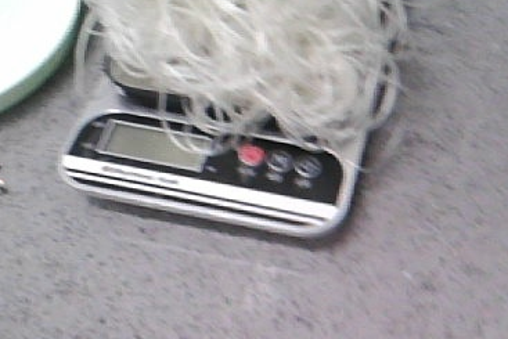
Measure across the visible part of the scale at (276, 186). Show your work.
True size ≈ 14.9 cm
Opposite edges: (78, 122), (351, 197)
Apparent size = √((351 - 78)² + (197 - 122)²) = 283 px
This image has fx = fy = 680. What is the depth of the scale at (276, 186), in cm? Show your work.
Distance = focal length · true size / apparent size = 680 · 14.9 / 283 = 35.8 cm
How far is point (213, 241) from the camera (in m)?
0.342
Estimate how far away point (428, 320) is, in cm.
31.7
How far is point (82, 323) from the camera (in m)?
0.320
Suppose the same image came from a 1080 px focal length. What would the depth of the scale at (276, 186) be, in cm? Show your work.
Distance = focal length · true size / apparent size = 1080 · 14.9 / 283 = 56.9 cm
